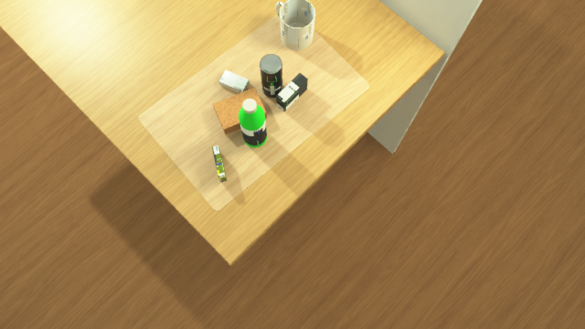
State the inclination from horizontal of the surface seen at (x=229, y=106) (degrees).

0°

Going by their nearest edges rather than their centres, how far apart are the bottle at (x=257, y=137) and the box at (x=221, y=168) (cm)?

6.4 cm

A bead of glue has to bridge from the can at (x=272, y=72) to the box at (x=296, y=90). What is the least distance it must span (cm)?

1.3 cm

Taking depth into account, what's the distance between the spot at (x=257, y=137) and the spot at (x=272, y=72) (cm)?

15.5 cm

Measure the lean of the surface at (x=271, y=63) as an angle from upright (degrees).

90°

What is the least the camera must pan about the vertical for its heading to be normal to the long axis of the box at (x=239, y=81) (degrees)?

25°

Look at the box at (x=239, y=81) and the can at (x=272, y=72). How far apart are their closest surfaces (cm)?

3.6 cm

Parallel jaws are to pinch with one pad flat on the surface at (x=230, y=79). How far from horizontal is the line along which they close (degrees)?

89°

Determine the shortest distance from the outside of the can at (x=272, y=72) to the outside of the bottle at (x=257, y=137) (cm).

8.2 cm

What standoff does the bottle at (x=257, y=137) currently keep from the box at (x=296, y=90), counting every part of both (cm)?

6.8 cm

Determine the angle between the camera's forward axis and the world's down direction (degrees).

19°

